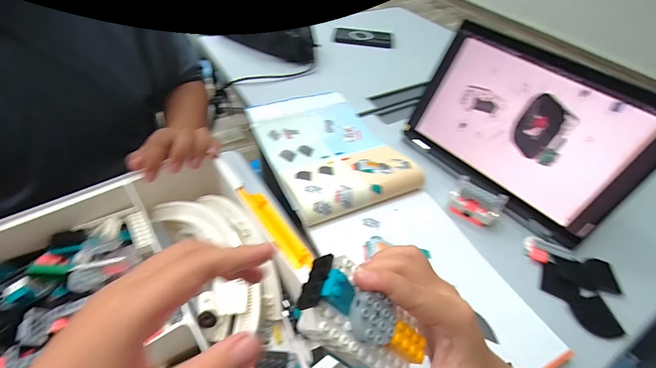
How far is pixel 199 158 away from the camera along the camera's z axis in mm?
390

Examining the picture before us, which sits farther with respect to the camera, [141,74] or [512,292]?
[141,74]

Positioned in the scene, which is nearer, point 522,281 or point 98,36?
point 522,281

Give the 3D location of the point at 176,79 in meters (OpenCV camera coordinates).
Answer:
(-0.289, -0.199, 0.612)

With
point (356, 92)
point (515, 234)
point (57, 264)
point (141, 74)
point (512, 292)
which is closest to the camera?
point (57, 264)

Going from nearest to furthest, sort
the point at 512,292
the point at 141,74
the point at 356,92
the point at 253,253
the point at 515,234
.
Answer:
1. the point at 253,253
2. the point at 512,292
3. the point at 515,234
4. the point at 141,74
5. the point at 356,92

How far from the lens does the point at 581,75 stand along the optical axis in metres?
0.405

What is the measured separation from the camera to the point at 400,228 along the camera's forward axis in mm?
438

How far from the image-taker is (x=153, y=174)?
0.383 metres

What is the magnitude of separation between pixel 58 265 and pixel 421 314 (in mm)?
374

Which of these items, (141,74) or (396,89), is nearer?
(141,74)

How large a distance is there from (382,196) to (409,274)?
24.5 cm

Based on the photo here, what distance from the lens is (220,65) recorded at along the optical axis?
0.742 meters

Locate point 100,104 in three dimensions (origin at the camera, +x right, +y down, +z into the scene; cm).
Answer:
(-35.9, -12.6, 50.7)

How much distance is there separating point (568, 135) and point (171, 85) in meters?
0.646

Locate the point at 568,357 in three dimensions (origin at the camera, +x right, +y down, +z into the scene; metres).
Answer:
(0.257, 0.186, 0.345)

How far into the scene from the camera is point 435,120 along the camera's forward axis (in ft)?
1.750

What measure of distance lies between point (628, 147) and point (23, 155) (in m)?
0.795

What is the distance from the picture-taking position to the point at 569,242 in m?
0.425

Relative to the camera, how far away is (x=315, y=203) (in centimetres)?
42.4

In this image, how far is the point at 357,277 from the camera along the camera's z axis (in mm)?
190

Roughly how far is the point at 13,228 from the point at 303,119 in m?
0.425

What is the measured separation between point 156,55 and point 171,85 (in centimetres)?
6.4
